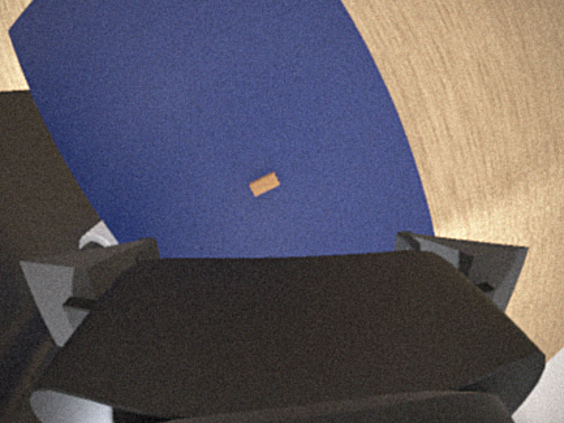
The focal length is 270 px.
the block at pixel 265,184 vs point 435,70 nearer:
the block at pixel 265,184
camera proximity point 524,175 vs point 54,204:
point 54,204
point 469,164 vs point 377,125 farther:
point 469,164
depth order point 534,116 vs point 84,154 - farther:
point 534,116
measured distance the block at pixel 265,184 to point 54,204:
562 mm
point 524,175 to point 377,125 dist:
1482 mm
